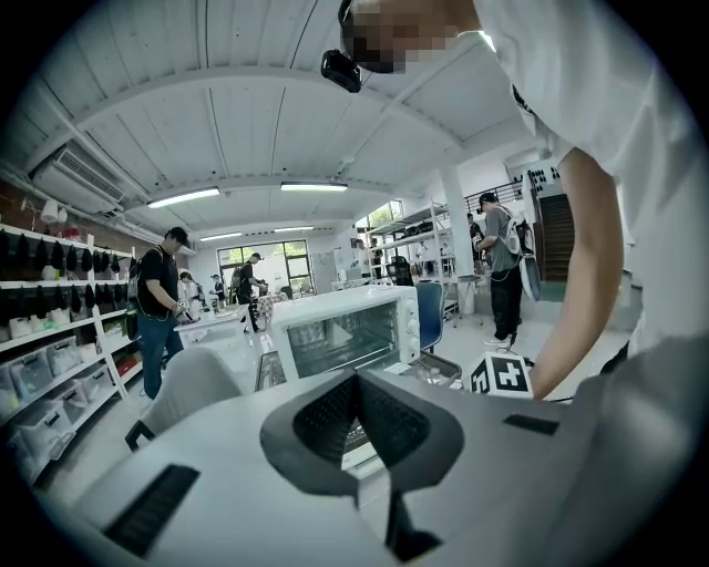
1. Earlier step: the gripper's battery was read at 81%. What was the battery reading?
81%
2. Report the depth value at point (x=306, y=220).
about 15.5 feet
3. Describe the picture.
A wide-angle view from a gripper shows a bright workshop with a white toaster oven, shelves of bins along the left wall, and several people standing and working.
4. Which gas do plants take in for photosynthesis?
Carbon dioxide
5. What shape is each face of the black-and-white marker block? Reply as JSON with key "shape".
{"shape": "square"}
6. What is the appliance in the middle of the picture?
It is a white toaster oven with a glass door.
